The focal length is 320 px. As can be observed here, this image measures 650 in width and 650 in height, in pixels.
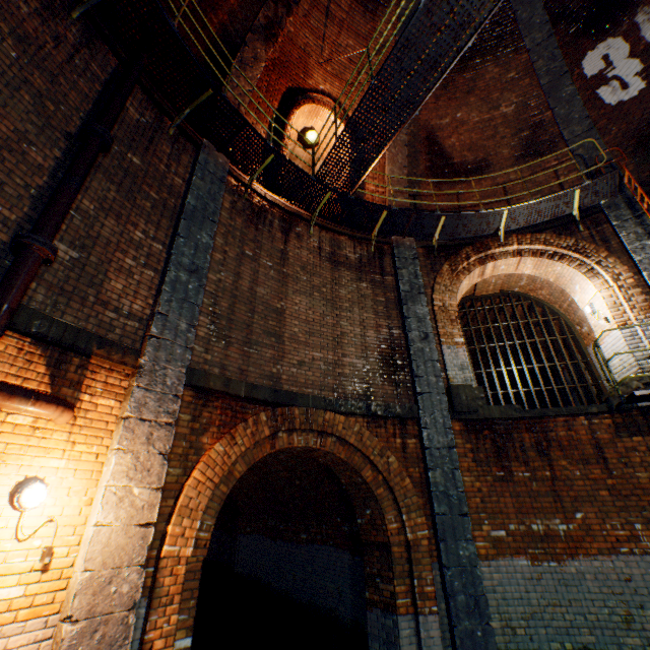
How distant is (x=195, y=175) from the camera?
631cm

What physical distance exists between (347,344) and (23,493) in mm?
5611

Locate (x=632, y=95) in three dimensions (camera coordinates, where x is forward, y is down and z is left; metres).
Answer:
(8.62, -6.07, -8.15)

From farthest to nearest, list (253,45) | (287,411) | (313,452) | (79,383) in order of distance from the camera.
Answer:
(253,45) → (313,452) → (287,411) → (79,383)

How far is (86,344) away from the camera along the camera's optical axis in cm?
393

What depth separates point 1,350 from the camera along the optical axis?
3.28m

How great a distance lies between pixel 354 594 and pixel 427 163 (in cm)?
1203

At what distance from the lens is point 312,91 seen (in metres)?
9.67

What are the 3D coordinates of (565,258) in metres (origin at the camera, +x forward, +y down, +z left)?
(8.48, -1.74, -6.26)

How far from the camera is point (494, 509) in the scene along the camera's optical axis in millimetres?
6281

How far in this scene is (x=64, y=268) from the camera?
4.01 m

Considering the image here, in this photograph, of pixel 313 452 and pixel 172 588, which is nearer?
pixel 172 588

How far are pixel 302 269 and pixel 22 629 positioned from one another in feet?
22.0

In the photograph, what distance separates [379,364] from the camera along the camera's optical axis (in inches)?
294

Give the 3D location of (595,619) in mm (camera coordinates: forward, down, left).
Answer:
(5418, 4902, -4512)

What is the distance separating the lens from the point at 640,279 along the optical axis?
745cm

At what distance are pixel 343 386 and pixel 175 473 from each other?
3531 millimetres

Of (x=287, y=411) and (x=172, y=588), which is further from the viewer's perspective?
(x=287, y=411)

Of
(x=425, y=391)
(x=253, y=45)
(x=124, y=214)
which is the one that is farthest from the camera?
(x=253, y=45)

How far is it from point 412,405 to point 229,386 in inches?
155

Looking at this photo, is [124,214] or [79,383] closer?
[79,383]

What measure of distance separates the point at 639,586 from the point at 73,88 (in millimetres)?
11806

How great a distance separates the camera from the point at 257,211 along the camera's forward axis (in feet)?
25.2
